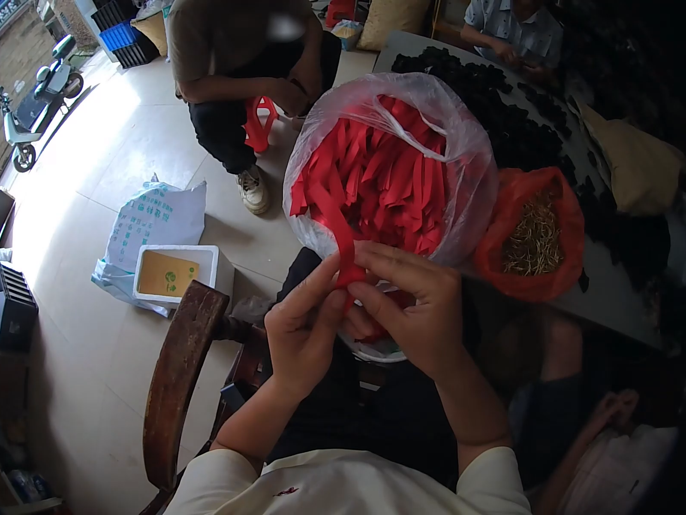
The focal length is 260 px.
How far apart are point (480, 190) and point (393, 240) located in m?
0.146

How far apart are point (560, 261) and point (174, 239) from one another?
47.46 inches

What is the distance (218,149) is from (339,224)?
70.5 cm

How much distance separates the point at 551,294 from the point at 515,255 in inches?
3.50

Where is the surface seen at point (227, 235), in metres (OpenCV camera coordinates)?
(-0.464, -0.090, 0.993)

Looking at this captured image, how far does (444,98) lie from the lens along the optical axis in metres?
0.287

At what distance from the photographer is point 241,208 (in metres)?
0.996

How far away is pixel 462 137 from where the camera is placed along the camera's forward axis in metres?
0.245

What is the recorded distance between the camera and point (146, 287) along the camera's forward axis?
0.670 m

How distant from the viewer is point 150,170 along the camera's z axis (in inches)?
42.95

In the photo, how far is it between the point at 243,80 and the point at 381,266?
0.640 m

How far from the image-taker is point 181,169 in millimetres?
1085

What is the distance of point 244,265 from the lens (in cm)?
97.3

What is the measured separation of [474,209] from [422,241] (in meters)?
0.090

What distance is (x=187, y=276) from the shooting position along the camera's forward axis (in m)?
0.808

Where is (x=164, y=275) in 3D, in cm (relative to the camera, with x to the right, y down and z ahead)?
(-59.2, 6.1, 73.4)

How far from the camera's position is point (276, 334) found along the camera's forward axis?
0.633ft

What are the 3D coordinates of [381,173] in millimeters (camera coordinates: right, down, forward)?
(54, -116, 351)
